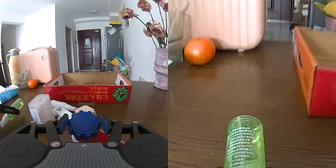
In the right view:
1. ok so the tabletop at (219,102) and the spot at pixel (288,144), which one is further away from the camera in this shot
the tabletop at (219,102)
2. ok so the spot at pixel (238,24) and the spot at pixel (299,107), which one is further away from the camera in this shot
the spot at pixel (238,24)
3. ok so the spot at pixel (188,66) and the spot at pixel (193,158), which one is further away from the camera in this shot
the spot at pixel (188,66)
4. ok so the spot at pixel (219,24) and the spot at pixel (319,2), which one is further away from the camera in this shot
the spot at pixel (319,2)
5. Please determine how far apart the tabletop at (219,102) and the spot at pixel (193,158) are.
roughly 0.109 meters
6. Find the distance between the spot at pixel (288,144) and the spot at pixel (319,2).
roughly 2.792 meters
